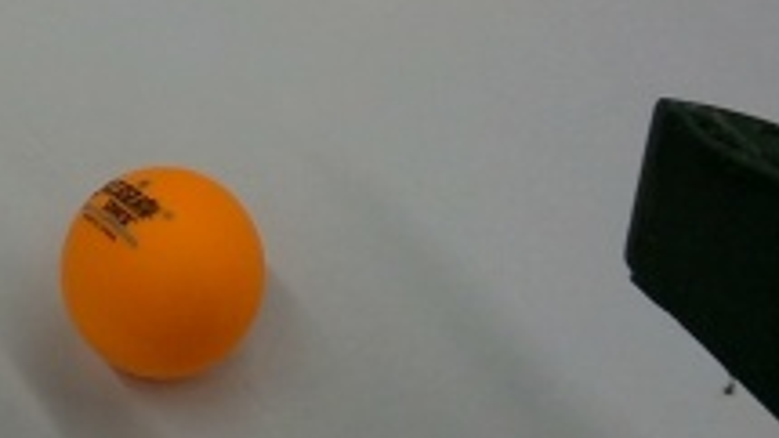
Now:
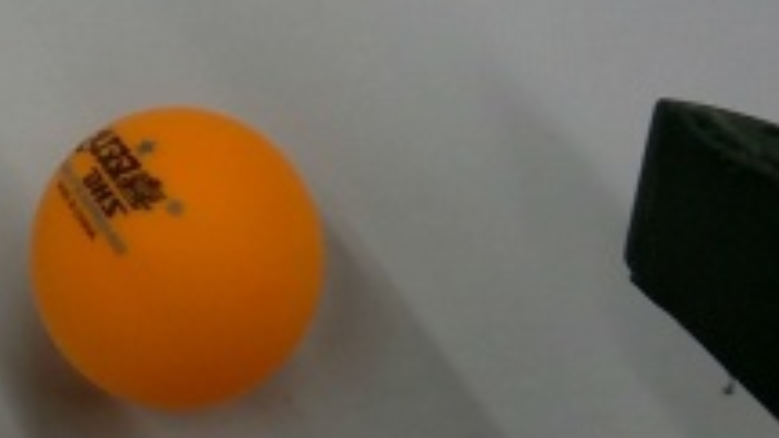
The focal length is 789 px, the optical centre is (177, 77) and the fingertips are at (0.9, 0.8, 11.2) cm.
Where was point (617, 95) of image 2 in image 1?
[465, 170]
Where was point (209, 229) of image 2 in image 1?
[191, 227]
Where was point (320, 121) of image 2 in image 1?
[252, 193]
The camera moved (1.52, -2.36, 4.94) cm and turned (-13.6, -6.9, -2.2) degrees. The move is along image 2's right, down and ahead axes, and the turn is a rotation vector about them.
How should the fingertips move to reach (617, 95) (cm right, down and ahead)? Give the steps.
Match in image 1: (465, 170)
Lens distortion: small
Corrected for the turn = (465, 170) rotated by (13.6, 6.9, 2.2) degrees = (578, -5)
Shift in y = -5 − 95 = -100 px
Pixels from centre = -5 − 77 = -82 px
Depth = (focal length × move down − pixels from centre × move ahead) / shift = (789 × (-2.36) − (-82) × 4.94) / (-100) = (-1862.04 − (-405.08)) / (-100) = -1456.96 / (-100) = 14.6 cm
Right of the camera = (x − centre x) × depth / focal length = (617 − 177) × 14.6 / 789 = 8.1 cm
Down from the camera = (y − centre y) × depth / focal length = (95 − 77) × 14.6 / 789 = 0.3 cm
Offset = (right, down, depth) − fingertips = (8.1, 0.3, 14.6) − (0.9, 0.8, 11.2) = (7.2, -0.5, 3.4) cm
Between the fingers? no
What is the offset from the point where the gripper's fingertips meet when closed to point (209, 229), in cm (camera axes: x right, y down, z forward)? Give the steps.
Match in image 1: (191, 227)
Lens distortion: small
Corrected for the turn = (191, 227) rotated by (13.6, 6.9, 2.2) degrees = (284, 40)
Shift in y = 40 − 229 = -189 px
Pixels from centre = 40 − 77 = -37 px
Depth = (focal length × move down − pixels from centre × move ahead) / shift = (789 × (-2.36) − (-37) × 4.94) / (-189) = (-1862.04 − (-182.78)) / (-189) = -1679.26 / (-189) = 8.9 cm
Right of the camera = (x − centre x) × depth / focal length = (209 − 177) × 8.9 / 789 = 0.4 cm
Down from the camera = (y − centre y) × depth / focal length = (229 − 77) × 8.9 / 789 = 1.7 cm
Offset = (right, down, depth) − fingertips = (0.4, 1.7, 8.9) − (0.9, 0.8, 11.2) = (-0.5, 0.9, -2.3) cm
Between the fingers? maybe
